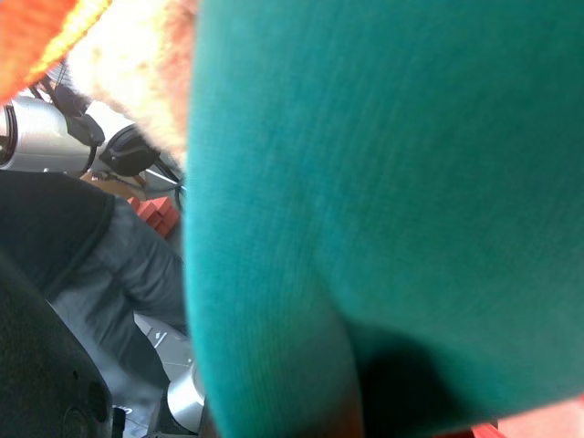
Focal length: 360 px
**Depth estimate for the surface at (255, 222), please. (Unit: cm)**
roughly 5 cm

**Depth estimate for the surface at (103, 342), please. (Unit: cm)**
roughly 63 cm

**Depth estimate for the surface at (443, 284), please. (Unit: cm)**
roughly 5 cm

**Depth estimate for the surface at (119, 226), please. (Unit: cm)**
roughly 68 cm

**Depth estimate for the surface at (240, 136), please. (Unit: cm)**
roughly 5 cm

